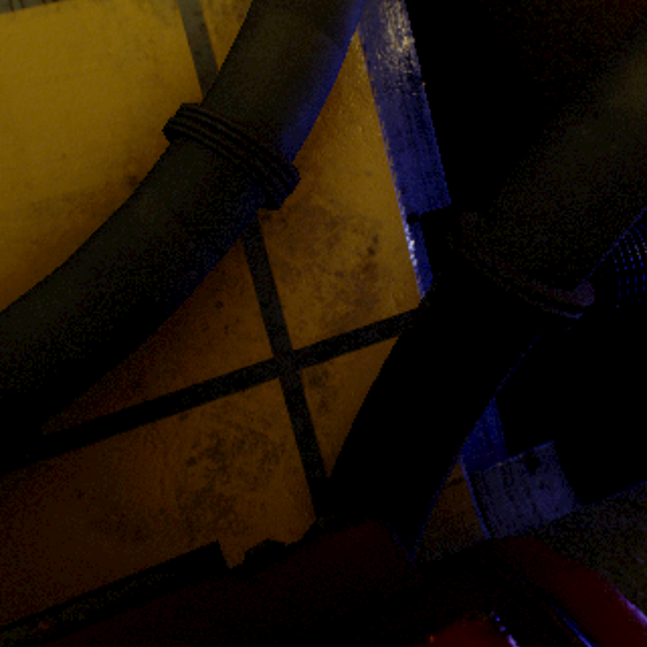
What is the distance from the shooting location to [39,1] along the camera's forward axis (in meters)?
1.37

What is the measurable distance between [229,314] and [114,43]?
0.75 metres

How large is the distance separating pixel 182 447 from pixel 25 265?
0.63m

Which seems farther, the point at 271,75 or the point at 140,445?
the point at 140,445

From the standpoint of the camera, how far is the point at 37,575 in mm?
1640

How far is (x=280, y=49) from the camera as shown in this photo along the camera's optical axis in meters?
1.33

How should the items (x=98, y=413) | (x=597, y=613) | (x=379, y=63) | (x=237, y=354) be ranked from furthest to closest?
(x=379, y=63)
(x=237, y=354)
(x=98, y=413)
(x=597, y=613)

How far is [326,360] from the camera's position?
1.83m

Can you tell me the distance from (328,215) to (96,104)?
68 cm

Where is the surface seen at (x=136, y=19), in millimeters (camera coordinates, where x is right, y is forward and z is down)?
(-464, 1466, -753)

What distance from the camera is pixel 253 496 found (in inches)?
71.8

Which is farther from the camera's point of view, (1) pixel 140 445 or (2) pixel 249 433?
(2) pixel 249 433

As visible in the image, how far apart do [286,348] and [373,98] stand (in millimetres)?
720

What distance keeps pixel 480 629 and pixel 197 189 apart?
2.95 ft

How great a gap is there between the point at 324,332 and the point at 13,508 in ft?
3.02

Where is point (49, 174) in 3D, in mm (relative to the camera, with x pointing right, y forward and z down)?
(-673, 1461, -363)

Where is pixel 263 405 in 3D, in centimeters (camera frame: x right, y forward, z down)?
(-18, 179, 21)

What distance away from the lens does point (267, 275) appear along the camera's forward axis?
5.65 feet

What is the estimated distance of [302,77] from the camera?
136 centimetres

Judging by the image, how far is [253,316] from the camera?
173 cm

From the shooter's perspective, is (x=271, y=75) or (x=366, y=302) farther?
(x=366, y=302)

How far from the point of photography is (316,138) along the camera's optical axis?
1699 mm

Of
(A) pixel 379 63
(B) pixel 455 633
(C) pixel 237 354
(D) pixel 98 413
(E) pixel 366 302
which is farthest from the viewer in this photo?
(A) pixel 379 63
